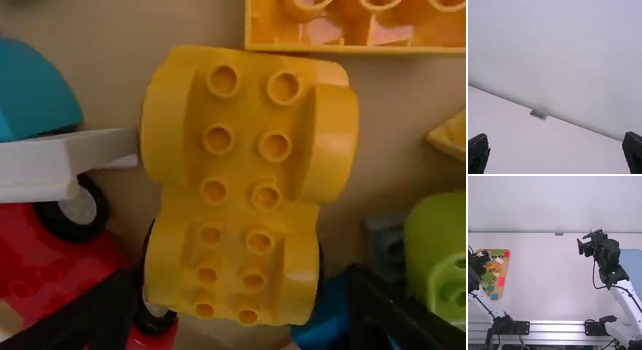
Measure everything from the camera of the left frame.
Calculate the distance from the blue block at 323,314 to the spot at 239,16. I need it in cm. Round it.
The vector from the blue block at 323,314 to the spot at 239,16 has a length of 11 centimeters.
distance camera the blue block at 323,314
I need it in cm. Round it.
The blue block at 323,314 is at a depth of 11 centimeters.
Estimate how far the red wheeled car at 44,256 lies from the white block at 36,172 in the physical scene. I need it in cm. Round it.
In the real scene, the white block at 36,172 and the red wheeled car at 44,256 are separated by 4 centimeters, point to point.
